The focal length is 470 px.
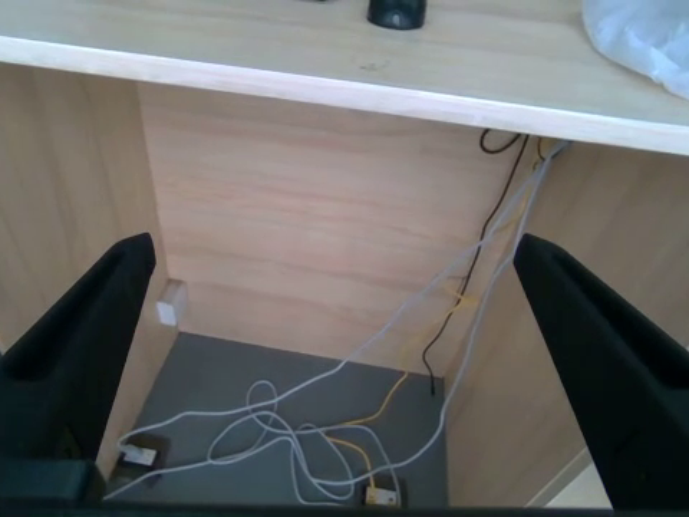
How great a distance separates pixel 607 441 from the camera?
96 mm

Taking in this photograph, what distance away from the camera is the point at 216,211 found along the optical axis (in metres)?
0.98

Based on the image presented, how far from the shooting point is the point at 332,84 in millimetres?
297

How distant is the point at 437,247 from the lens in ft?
3.30

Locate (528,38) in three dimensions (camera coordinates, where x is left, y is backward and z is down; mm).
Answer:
(-157, -423, -189)

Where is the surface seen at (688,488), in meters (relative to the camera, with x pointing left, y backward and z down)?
(-0.052, -0.076, 0.035)

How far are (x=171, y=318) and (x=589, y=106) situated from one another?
101.5 centimetres

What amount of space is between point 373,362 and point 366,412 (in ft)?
0.46

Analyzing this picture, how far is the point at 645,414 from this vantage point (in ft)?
0.28

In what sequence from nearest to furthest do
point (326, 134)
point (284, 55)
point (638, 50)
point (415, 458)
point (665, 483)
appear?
point (665, 483) → point (284, 55) → point (638, 50) → point (326, 134) → point (415, 458)

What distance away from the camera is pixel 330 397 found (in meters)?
1.21

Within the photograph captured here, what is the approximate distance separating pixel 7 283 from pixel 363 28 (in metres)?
0.54

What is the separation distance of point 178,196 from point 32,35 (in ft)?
2.17

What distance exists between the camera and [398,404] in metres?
1.21

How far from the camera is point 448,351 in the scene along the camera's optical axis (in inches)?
47.72

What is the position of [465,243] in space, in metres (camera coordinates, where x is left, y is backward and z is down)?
(-0.245, -0.995, -0.030)

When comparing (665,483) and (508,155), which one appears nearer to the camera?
(665,483)

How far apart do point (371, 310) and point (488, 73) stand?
855mm

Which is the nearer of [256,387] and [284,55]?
[284,55]

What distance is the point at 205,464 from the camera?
1070 millimetres

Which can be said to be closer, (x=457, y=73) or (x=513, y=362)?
(x=457, y=73)

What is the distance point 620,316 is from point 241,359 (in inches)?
48.23

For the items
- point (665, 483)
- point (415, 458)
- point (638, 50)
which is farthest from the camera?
point (415, 458)
